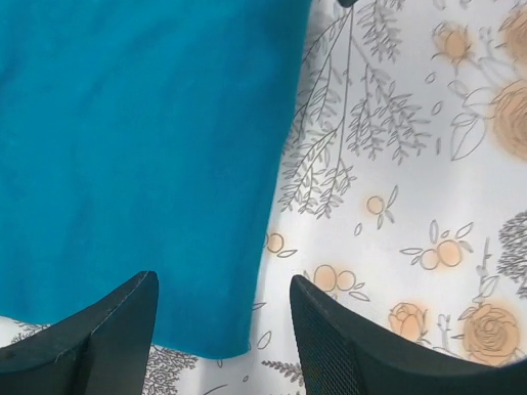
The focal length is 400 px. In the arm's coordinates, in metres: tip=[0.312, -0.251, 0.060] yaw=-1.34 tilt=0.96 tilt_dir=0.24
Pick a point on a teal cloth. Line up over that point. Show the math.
Teal cloth: at (96, 128)
Where the gripper would land: (222, 280)
Gap right in the image ≈ -0.058 m
Gap up in the image ≈ 0.069 m
Image right, in the arm's axes = (cos(yaw), sin(yaw)) = (cos(-1.34), sin(-1.34)) = (0.229, -0.973)
Image up, in the arm's axes = (-sin(yaw), cos(yaw)) = (0.973, 0.229)
Move = gap right · image right + gap up · image up = -0.058 · (0.229, -0.973) + 0.069 · (0.973, 0.229) = (0.054, 0.072) m
Target = tip + move = (0.312, -0.251) + (0.054, 0.072) = (0.366, -0.179) m
Length of the move = √(0.054² + 0.072²) = 0.090 m
Lined up before moving (within 0.02 m)? 0.090 ≥ 0.02, so no
